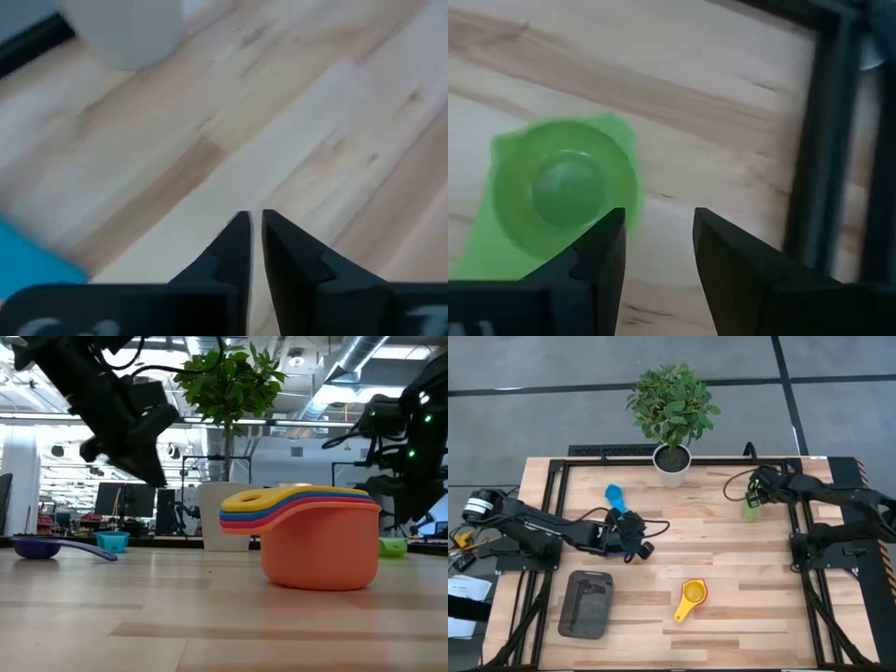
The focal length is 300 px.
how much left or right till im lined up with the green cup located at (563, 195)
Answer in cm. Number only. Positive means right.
-4.7
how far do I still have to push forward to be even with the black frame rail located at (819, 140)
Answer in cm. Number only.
8.3
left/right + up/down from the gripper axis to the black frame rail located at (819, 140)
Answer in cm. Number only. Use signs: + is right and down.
10.4, -0.8
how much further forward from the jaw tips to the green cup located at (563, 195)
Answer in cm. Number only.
4.4
